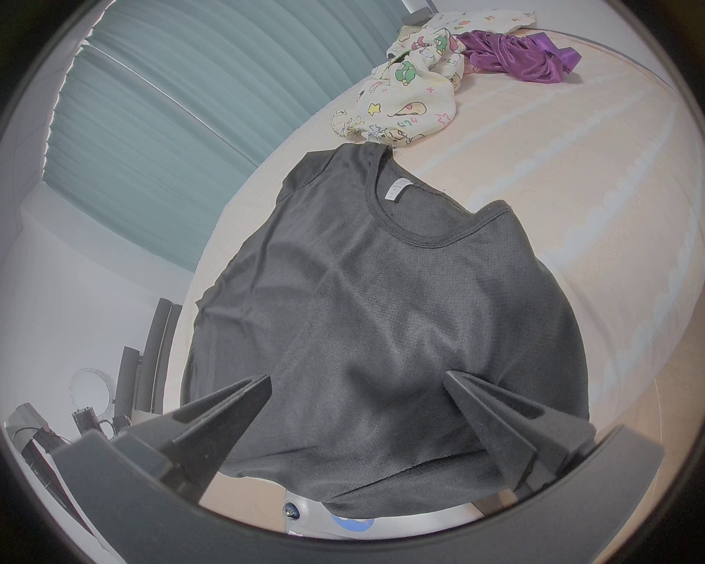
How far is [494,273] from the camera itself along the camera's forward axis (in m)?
0.096

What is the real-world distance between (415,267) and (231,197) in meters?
1.949

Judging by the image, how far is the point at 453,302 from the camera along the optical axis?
0.108 metres

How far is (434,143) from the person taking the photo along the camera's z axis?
18.6cm

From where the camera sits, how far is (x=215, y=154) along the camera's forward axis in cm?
114.8

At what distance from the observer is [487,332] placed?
0.088 meters

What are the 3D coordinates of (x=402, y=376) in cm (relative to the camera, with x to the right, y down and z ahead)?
(3.0, 5.5, 10.3)

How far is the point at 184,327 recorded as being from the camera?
1.745ft

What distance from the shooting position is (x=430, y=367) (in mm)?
96

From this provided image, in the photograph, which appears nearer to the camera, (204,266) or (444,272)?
(444,272)

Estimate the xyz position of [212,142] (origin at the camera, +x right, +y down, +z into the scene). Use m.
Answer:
(-1.087, -1.093, 1.065)

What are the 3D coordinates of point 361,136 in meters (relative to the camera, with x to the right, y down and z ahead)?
(0.017, -0.237, 0.263)

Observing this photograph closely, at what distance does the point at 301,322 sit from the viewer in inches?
6.97

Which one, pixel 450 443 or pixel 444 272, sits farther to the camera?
pixel 444 272

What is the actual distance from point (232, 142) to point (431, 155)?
1.689 m

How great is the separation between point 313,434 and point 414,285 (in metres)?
0.137

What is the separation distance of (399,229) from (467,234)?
5.9cm

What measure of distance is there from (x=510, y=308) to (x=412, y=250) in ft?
0.264

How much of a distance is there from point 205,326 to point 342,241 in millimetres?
390

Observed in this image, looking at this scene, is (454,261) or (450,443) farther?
(454,261)

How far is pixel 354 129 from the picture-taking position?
0.259m

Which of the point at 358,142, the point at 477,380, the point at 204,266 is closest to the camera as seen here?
the point at 477,380

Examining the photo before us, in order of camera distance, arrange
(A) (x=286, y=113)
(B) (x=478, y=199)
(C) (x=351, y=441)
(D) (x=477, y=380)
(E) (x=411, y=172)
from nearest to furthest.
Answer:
(D) (x=477, y=380)
(C) (x=351, y=441)
(B) (x=478, y=199)
(E) (x=411, y=172)
(A) (x=286, y=113)
